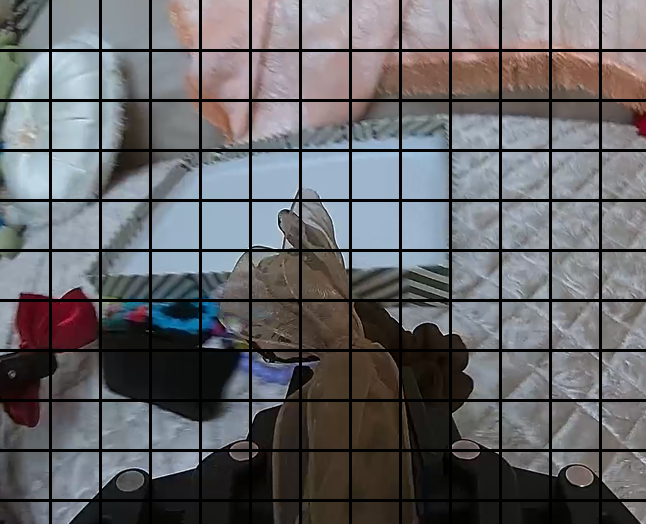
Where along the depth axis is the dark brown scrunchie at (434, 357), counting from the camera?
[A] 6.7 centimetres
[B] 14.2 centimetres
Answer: B
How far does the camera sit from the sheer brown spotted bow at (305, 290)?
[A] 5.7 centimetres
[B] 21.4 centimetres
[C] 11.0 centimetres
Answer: C
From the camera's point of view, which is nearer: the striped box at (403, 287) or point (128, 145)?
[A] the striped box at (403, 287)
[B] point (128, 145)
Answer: A
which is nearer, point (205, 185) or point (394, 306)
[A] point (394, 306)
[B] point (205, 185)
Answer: A
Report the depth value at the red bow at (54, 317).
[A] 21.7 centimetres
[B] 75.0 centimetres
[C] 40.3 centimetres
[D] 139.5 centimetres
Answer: A
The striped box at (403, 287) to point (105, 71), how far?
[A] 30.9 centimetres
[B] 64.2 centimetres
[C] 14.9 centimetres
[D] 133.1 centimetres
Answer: B
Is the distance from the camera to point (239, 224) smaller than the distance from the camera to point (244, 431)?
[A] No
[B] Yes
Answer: A
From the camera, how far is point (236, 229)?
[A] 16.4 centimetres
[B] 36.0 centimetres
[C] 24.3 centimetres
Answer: B
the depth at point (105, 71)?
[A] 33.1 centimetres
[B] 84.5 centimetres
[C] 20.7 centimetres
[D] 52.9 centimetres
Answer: D
